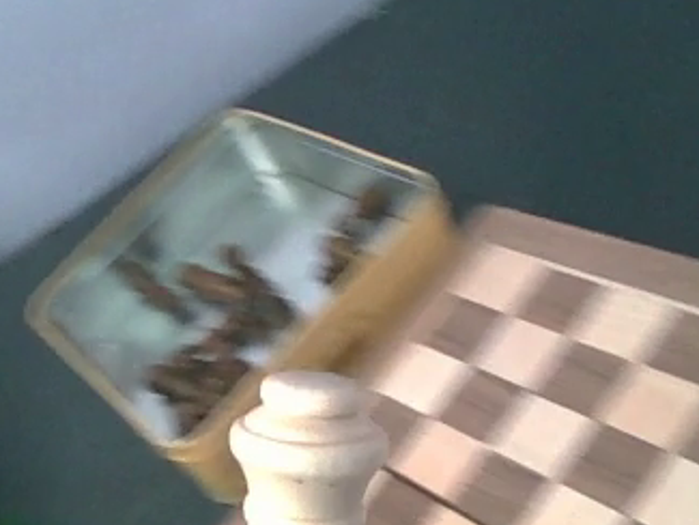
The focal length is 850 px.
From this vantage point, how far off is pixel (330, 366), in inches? 15.6 in or so.
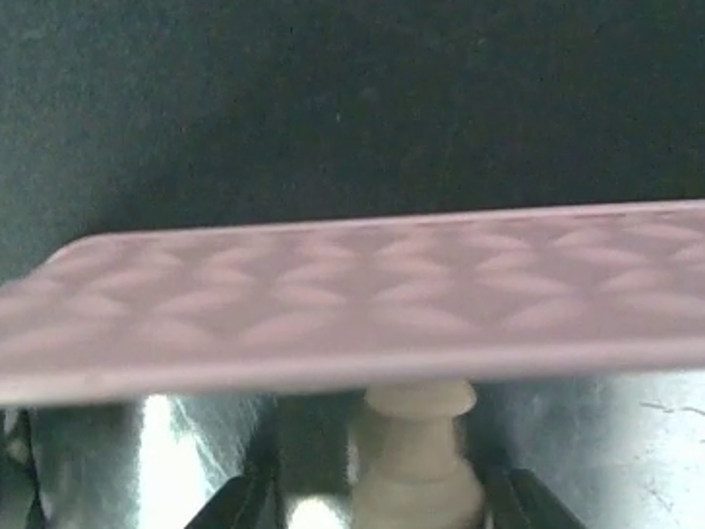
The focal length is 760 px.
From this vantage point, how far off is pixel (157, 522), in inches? 3.9 in or so.
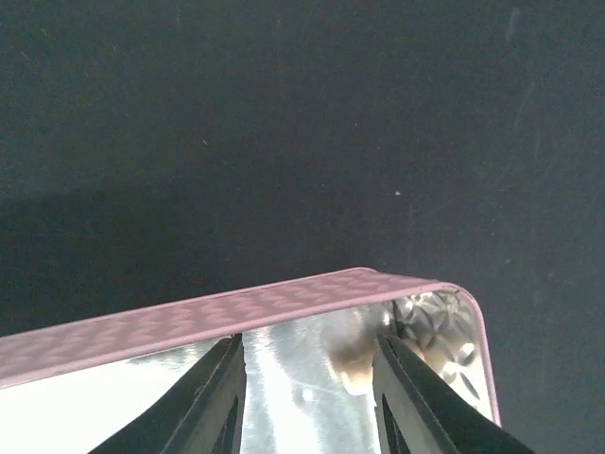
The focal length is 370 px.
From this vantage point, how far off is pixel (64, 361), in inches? 2.9 in or so.
